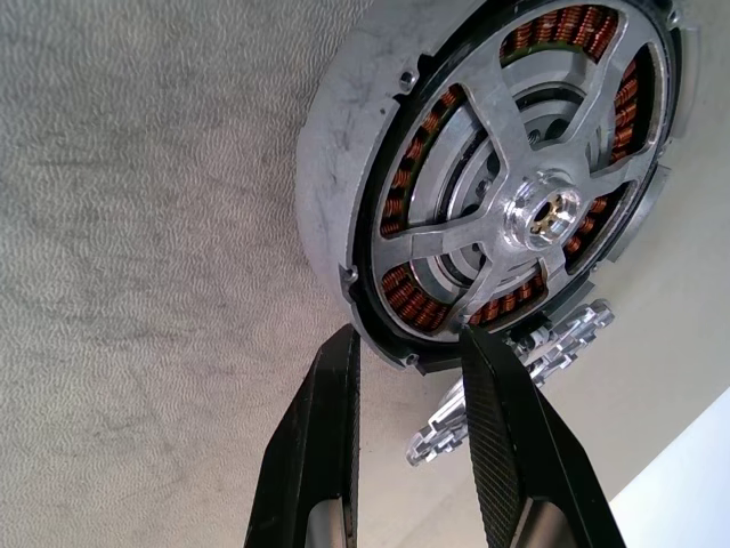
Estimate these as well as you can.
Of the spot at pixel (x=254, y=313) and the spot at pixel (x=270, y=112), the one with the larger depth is the spot at pixel (x=254, y=313).
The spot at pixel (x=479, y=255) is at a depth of 3.9 in.
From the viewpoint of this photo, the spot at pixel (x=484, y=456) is 3.1 in away.
